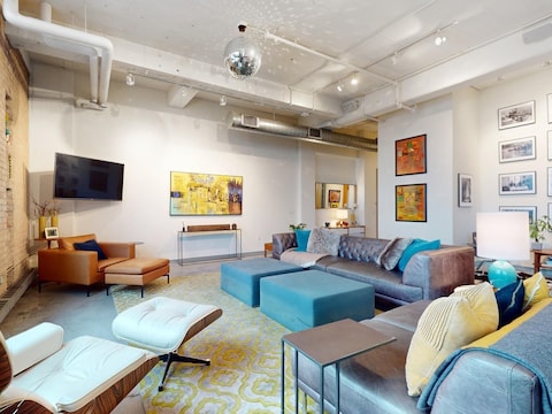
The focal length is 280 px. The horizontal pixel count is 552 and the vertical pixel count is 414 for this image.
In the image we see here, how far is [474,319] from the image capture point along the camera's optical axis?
1185 millimetres

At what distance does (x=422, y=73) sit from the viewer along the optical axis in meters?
5.16

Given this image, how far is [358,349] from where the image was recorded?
1.31 m

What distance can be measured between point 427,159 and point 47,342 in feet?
20.2

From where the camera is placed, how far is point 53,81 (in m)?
4.42

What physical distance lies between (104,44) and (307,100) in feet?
12.6

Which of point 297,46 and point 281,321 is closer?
point 281,321

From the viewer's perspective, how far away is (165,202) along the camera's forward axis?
5.66 metres

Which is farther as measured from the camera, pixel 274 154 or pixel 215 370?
pixel 274 154

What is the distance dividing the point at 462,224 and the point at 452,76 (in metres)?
2.58

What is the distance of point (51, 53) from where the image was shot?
3.39 metres

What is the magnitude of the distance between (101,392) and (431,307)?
4.90 feet

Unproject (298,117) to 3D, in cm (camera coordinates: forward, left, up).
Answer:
(757, -54, 237)

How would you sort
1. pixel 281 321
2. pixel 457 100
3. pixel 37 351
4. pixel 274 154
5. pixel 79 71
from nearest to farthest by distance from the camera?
pixel 37 351, pixel 281 321, pixel 79 71, pixel 457 100, pixel 274 154

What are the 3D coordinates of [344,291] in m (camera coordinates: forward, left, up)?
(2.75, -0.63, -0.80)

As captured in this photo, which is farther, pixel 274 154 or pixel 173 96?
pixel 274 154

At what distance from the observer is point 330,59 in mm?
4407

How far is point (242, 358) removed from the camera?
221cm

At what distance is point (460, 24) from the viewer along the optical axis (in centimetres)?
396

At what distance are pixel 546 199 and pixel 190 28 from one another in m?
6.23

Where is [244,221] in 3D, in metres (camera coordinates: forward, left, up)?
(6.83, 0.82, -0.35)

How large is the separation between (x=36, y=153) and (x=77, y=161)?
2.62ft

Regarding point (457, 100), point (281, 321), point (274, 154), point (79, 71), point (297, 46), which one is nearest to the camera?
point (281, 321)
